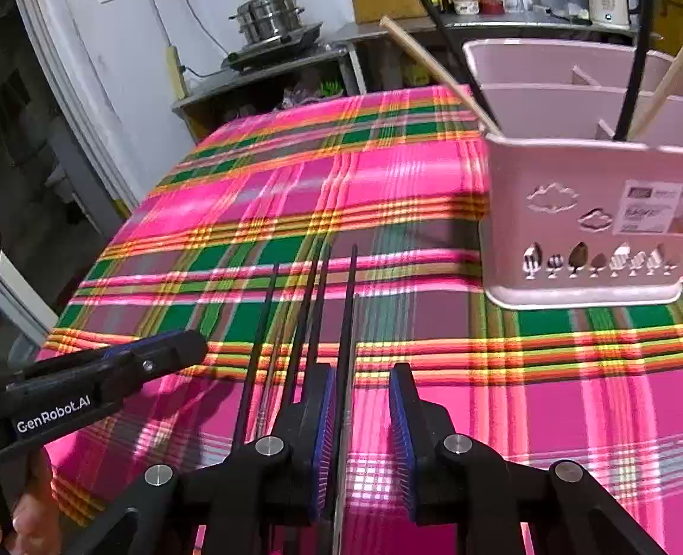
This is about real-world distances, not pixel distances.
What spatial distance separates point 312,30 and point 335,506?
1.490 m

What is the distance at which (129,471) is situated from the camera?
197 mm

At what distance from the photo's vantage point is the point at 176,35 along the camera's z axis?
46.54 inches

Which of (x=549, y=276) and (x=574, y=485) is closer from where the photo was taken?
(x=574, y=485)

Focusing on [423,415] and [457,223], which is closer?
[423,415]

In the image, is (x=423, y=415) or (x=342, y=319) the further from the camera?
(x=342, y=319)

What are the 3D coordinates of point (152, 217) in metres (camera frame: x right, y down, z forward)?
(-0.261, -0.083, 0.450)

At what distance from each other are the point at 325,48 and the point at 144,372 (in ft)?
4.131

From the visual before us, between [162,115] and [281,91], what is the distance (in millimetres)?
489

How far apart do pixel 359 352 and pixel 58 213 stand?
3.604 metres

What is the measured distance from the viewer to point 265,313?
264 mm

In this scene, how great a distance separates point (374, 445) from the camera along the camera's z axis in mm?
176

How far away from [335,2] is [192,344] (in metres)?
1.668

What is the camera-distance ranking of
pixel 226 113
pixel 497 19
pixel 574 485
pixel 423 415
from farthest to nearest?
pixel 226 113, pixel 497 19, pixel 423 415, pixel 574 485

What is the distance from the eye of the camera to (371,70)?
1283 mm

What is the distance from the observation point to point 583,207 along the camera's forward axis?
0.493ft

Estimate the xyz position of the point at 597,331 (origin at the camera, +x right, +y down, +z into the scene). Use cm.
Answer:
(15.2, 3.2, 17.7)

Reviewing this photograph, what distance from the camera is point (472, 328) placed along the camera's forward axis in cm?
20.7

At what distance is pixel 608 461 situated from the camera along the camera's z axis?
0.127m

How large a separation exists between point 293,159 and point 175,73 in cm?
118.3

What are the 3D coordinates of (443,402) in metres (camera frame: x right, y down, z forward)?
(0.054, 0.066, 0.181)

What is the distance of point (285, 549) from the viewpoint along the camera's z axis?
14.5cm

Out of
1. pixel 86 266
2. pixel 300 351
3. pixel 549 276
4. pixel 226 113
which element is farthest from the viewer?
pixel 86 266
